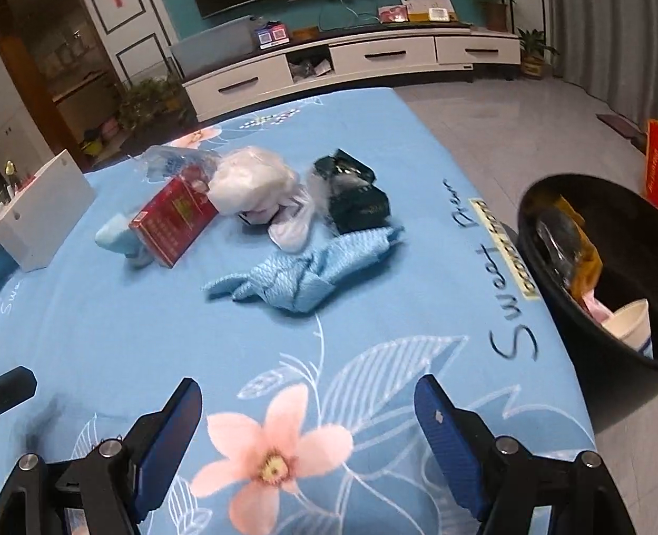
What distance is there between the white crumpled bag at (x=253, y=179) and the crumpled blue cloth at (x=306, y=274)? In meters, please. Around 0.093 meters, point to point.
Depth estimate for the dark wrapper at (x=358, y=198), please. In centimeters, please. Around 22.3 centimeters.
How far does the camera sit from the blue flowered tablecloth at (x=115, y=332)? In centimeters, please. Estimated at 23.8 centimeters.
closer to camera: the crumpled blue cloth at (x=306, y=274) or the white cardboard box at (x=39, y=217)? The nearer one is the crumpled blue cloth.
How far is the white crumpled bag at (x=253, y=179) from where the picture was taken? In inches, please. The camera is 9.5 inches from the white crumpled bag at (x=253, y=179).
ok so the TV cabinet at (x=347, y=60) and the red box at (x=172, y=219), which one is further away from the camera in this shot the TV cabinet
